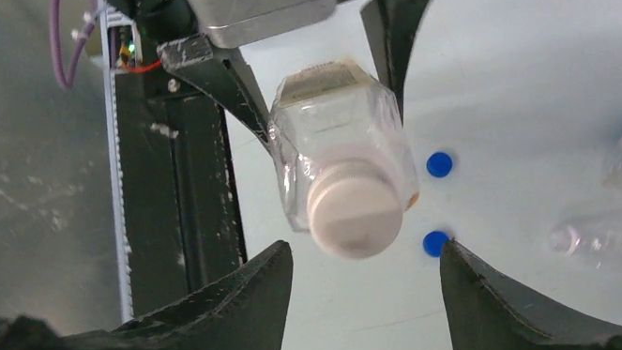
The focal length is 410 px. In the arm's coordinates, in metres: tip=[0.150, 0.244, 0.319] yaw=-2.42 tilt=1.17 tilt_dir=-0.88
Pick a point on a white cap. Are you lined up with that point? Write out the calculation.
White cap: pixel (356, 211)
Where the gripper would land if it went straight down: (361, 255)
Error right in the picture: about -0.002 m
Error up in the picture: about 0.015 m
Picture right, in the arm's axes = (cos(yaw), sin(yaw)) = (cos(-2.42), sin(-2.42)) = (-0.751, -0.661)
Picture up, in the arm's axes = (-sin(yaw), cos(yaw)) = (0.661, -0.751)
Move = error right * picture right + error up * picture up = -0.002 * (-0.751, -0.661) + 0.015 * (0.661, -0.751) = (0.011, -0.010) m
New position = tip + move = (0.150, 0.244) + (0.011, -0.010) = (0.161, 0.234) m
Length of the move = sqrt(0.011^2 + (-0.010)^2) = 0.015 m
Lined up (within 0.02 m)? 0.015 < 0.02, so yes
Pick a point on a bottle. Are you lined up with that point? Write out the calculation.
Bottle: pixel (344, 165)
Where the gripper would land if it went straight down: (361, 255)
Error right in the picture: about -0.008 m
Error up in the picture: about 0.034 m
Picture right, in the arm's axes = (cos(yaw), sin(yaw)) = (cos(-2.42), sin(-2.42)) = (-0.751, -0.661)
Picture up, in the arm's axes = (-sin(yaw), cos(yaw)) = (0.661, -0.751)
Move = error right * picture right + error up * picture up = -0.008 * (-0.751, -0.661) + 0.034 * (0.661, -0.751) = (0.028, -0.020) m
New position = tip + move = (0.150, 0.244) + (0.028, -0.020) = (0.178, 0.224) m
Length of the move = sqrt(0.028^2 + (-0.020)^2) = 0.034 m
Lined up (within 0.02 m)? 0.034 >= 0.02, so no
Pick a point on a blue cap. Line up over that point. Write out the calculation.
Blue cap: pixel (438, 162)
Where the gripper would land if it went straight down: (361, 255)
Error right in the picture: about 0.107 m
Error up in the picture: about 0.154 m
Picture right, in the arm's axes = (cos(yaw), sin(yaw)) = (cos(-2.42), sin(-2.42)) = (-0.751, -0.661)
Picture up, in the arm's axes = (-sin(yaw), cos(yaw)) = (0.661, -0.751)
Move = error right * picture right + error up * picture up = 0.107 * (-0.751, -0.661) + 0.154 * (0.661, -0.751) = (0.021, -0.186) m
New position = tip + move = (0.150, 0.244) + (0.021, -0.186) = (0.171, 0.058) m
Length of the move = sqrt(0.021^2 + (-0.186)^2) = 0.187 m
Lined up before moving (within 0.02 m)? 0.187 >= 0.02, so no
